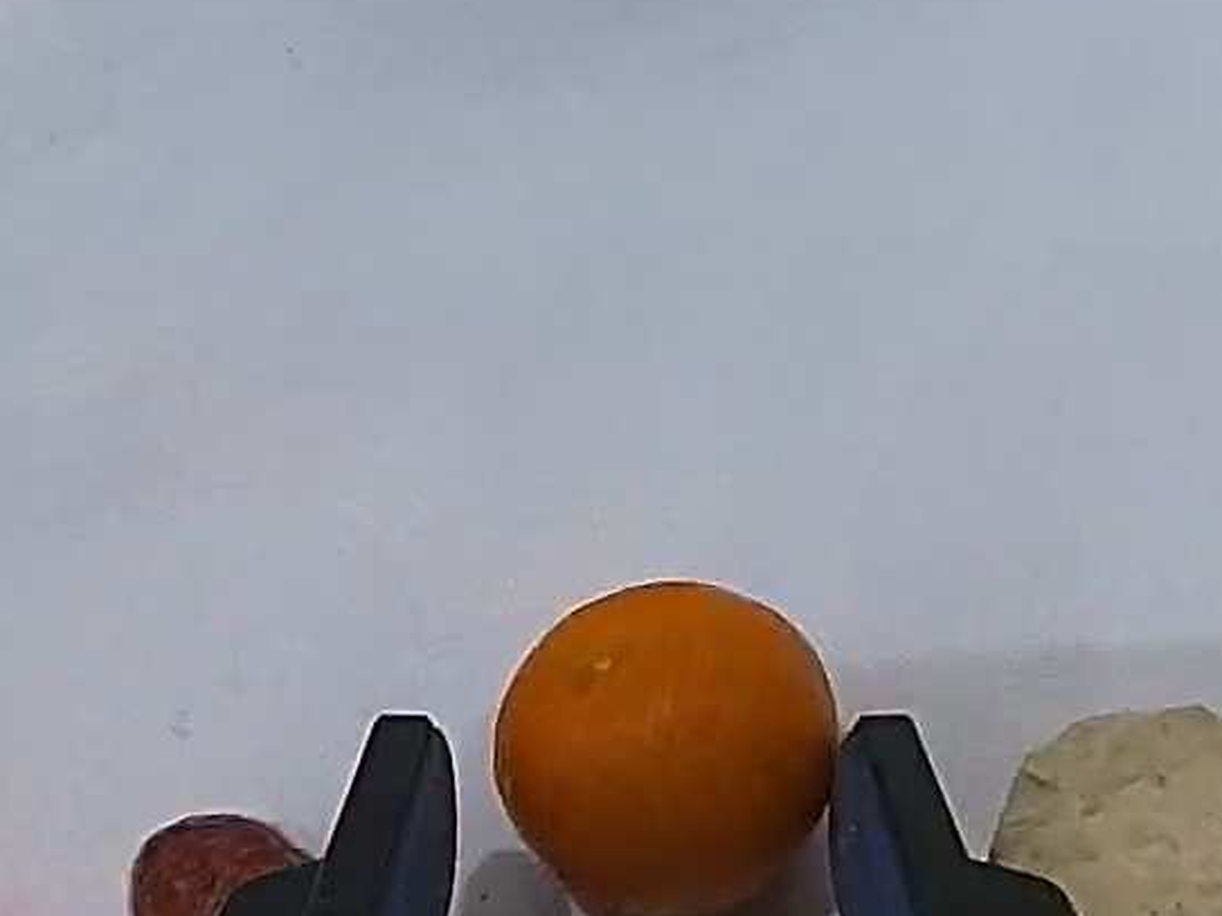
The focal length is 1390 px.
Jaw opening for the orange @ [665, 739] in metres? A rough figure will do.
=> 0.03
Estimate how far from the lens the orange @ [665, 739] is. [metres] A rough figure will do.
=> 0.11
